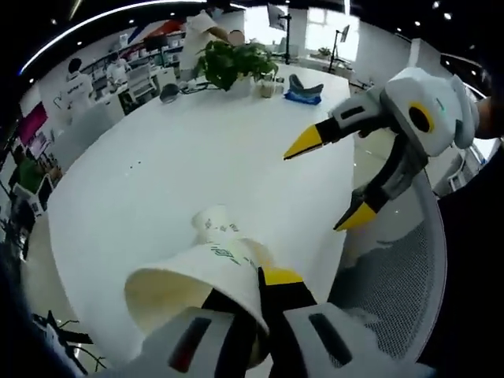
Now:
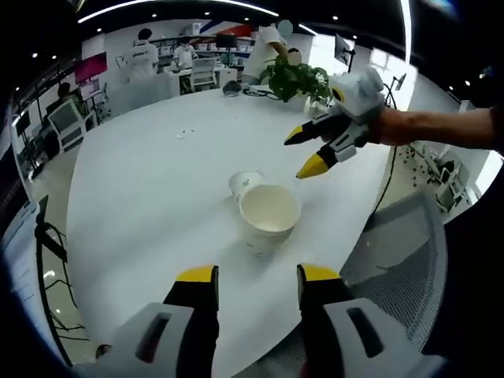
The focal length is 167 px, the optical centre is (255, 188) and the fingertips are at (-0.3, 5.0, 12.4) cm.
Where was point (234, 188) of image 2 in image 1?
[199, 229]
